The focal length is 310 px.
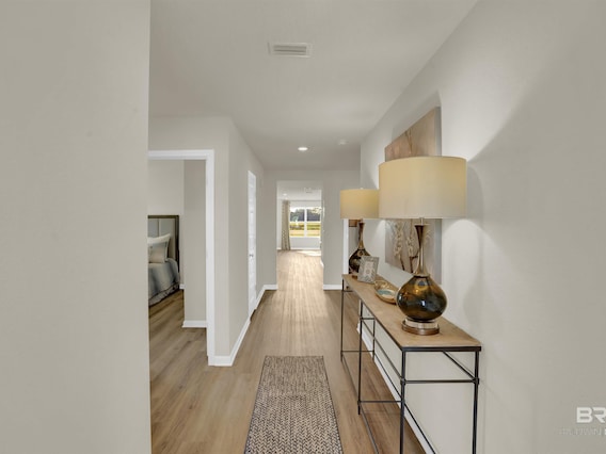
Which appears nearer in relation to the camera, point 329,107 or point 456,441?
point 456,441

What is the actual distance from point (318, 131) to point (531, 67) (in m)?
2.65

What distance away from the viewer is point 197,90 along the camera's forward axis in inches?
95.6

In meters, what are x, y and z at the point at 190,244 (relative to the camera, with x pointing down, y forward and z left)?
(0.23, 4.14, 1.48)

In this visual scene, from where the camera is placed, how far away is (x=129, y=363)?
123 centimetres

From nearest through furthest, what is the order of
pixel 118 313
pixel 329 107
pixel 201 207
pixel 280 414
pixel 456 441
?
pixel 118 313
pixel 456 441
pixel 280 414
pixel 329 107
pixel 201 207

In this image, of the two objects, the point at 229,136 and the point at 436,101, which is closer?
the point at 436,101

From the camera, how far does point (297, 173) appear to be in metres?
6.42

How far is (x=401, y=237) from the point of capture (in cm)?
236

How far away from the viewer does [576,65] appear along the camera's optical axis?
3.11 ft

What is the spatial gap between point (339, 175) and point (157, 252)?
12.3 feet

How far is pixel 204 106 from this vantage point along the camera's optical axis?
2764 mm

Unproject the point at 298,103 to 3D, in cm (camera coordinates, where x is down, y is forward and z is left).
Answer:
(-108, 275, 4)

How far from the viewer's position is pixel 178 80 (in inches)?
89.3

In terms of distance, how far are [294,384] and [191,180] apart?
9.35ft

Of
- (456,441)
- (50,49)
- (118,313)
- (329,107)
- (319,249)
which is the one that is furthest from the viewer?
(319,249)

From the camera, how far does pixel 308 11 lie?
1.52 metres

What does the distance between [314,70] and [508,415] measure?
2.15m

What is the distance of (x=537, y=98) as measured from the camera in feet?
3.62

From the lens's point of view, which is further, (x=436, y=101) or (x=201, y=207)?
(x=201, y=207)

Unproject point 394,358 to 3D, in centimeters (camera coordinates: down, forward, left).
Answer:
(113, 267, -79)

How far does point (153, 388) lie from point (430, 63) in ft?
10.7

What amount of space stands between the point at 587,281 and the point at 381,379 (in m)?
2.31
